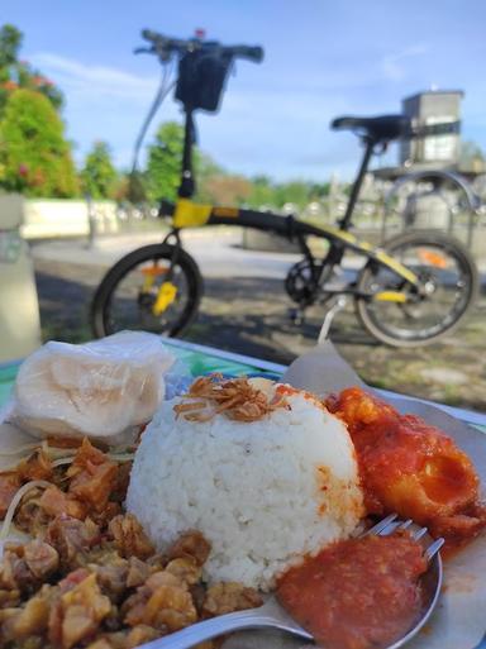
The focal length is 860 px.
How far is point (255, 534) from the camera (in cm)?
146.0
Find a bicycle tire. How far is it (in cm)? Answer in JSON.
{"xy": [449, 323], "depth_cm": 303.5}
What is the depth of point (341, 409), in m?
1.58
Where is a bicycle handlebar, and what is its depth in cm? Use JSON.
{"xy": [196, 46], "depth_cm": 279.5}
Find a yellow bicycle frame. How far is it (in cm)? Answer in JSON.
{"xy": [214, 214], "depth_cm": 281.2}
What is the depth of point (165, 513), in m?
1.48
